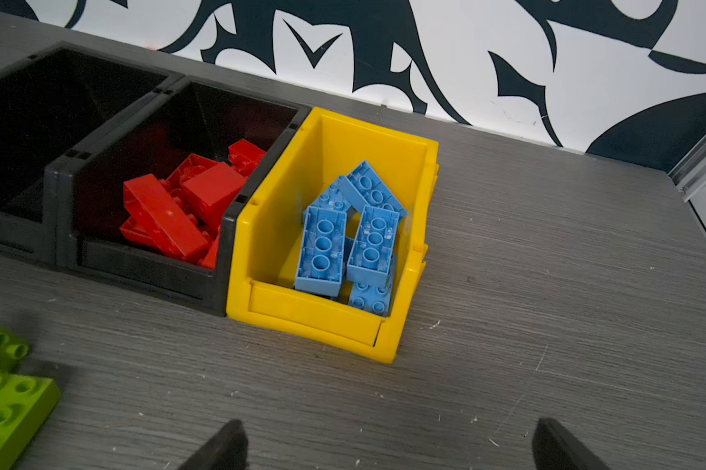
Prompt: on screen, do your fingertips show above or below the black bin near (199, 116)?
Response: below

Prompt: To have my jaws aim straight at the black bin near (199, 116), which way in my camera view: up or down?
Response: up

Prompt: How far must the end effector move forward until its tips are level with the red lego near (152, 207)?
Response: ~6.2 in

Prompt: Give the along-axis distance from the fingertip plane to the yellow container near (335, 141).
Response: ~9.9 in

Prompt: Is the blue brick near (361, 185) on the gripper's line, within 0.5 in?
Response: no

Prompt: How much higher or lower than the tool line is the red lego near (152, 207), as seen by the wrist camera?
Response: 0.5 in up

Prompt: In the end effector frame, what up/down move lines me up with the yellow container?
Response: 1.6 in up

